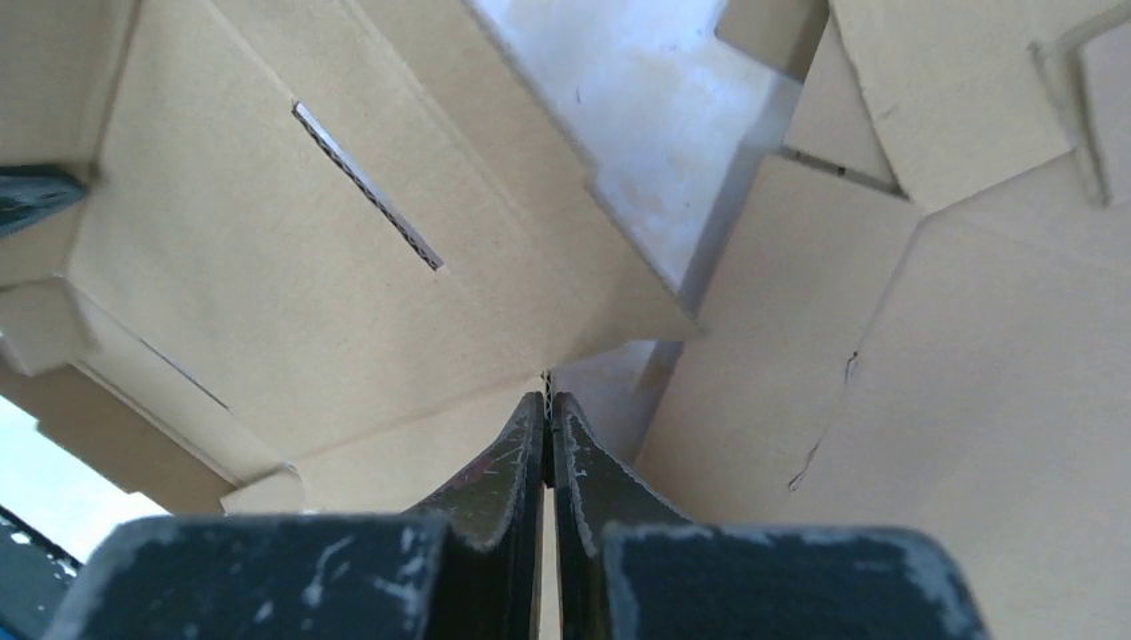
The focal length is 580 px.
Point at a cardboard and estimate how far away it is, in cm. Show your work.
Position in the image: (822, 230)
Opposite edges: (702, 317), (844, 378)
Apparent span = sqrt((844 - 702)**2 + (378 - 317)**2) = 155 px
True span ~ 5.8 cm
Depth = focal length * true span / apparent span = 580 * 5.8 / 155 = 21.7 cm
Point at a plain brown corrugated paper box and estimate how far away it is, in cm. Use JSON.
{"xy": [284, 336], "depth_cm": 24.4}
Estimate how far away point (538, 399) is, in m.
0.136
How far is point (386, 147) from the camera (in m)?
0.184
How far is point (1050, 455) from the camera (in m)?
0.221
